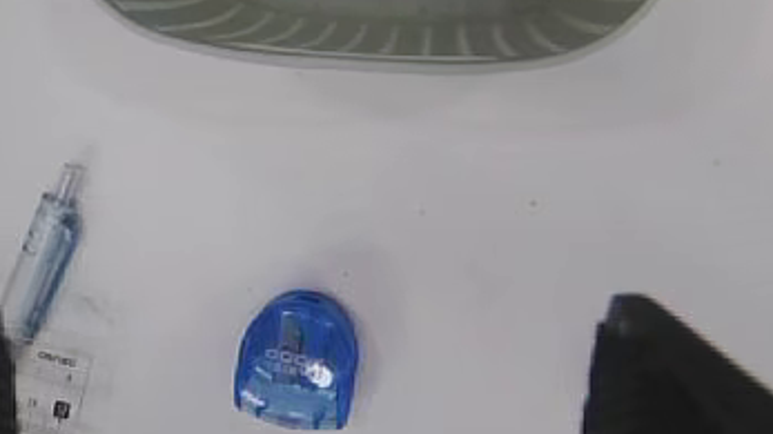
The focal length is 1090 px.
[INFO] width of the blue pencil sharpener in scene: 1.4in
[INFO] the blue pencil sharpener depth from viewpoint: 13.1in
